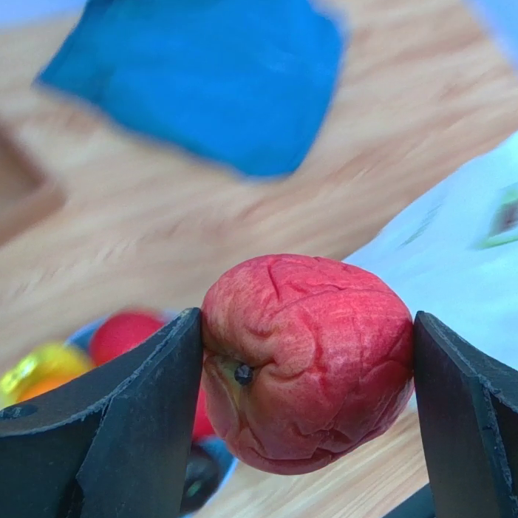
Input: How wide should I open the fingers to get around the red fruit located at (307, 321)? I need it in m.
Output: 0.06 m
